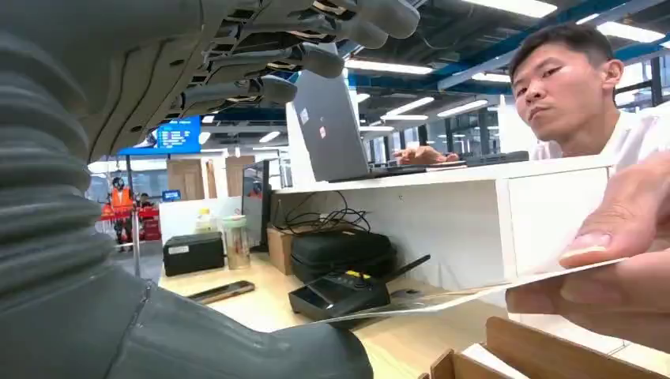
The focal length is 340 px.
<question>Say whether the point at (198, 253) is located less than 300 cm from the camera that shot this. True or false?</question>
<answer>true</answer>
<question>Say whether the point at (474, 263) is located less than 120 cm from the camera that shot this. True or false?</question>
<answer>true</answer>
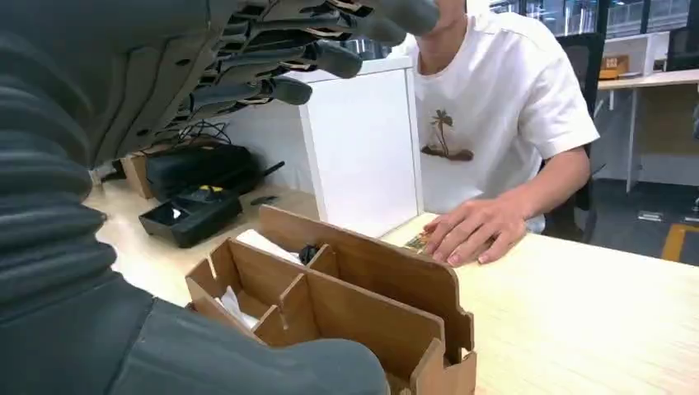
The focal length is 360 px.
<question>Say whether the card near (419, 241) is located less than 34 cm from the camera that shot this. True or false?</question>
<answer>false</answer>
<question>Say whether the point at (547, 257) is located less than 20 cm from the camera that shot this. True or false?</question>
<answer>false</answer>
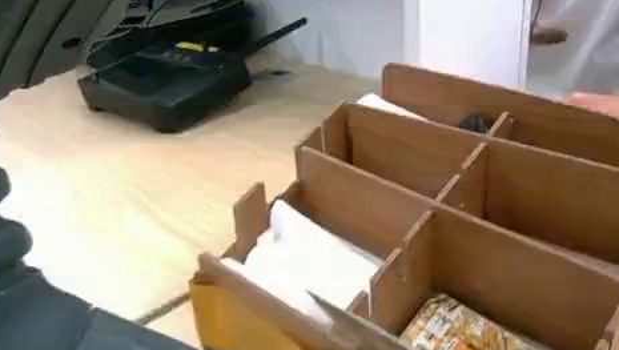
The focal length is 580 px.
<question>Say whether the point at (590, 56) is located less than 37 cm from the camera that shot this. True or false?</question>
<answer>false</answer>
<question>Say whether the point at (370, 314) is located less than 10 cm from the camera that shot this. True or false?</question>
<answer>false</answer>
